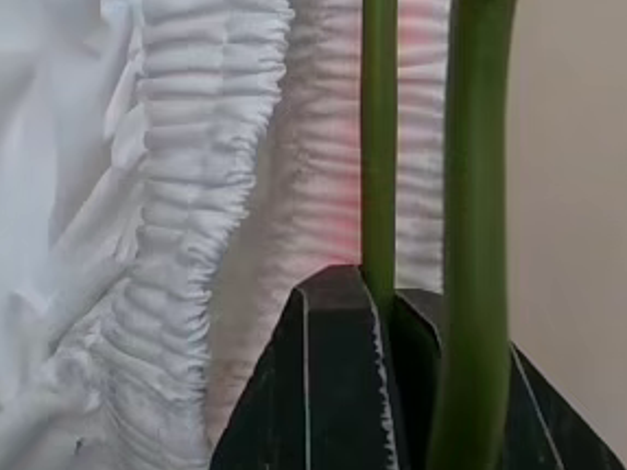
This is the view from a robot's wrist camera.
* **the point at 379,9 depth:** 3.7 in
* **the point at 29,267 distance to camera:** 4.7 in
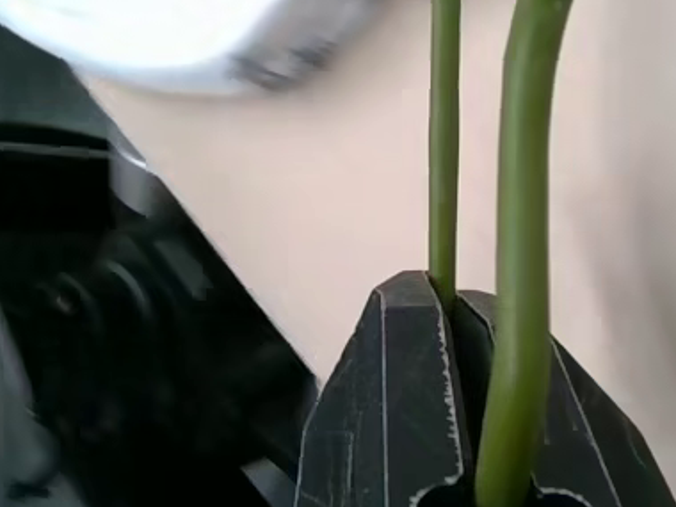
* **the point at 155,73 depth:** 8.0 in
* **the point at 219,61 distance to camera:** 7.1 in
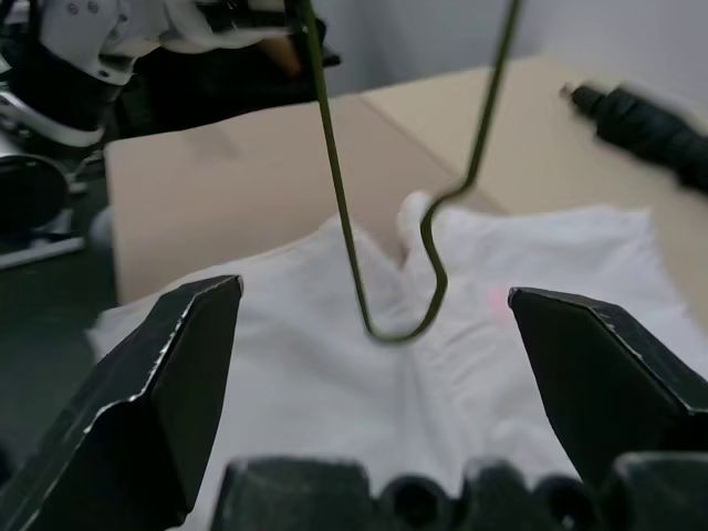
* **the point at 236,300 depth:** 3.9 in
* **the point at 644,460 distance to camera:** 2.0 in
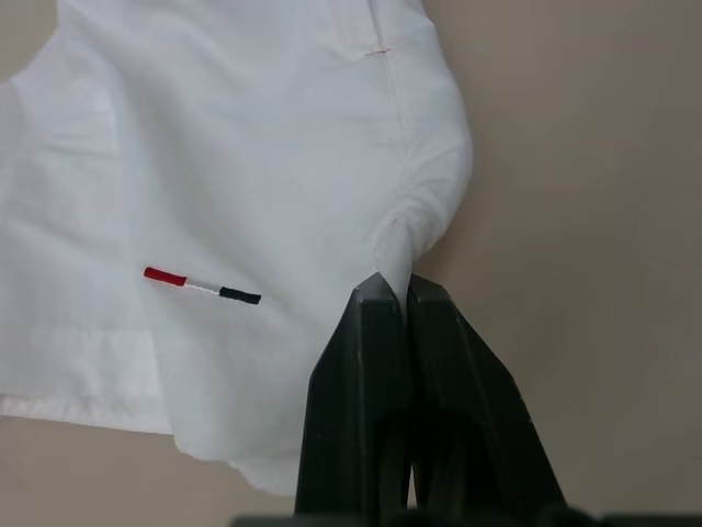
* **the point at 53,136 depth:** 9.1 in
* **the point at 370,71 distance to camera:** 6.2 in
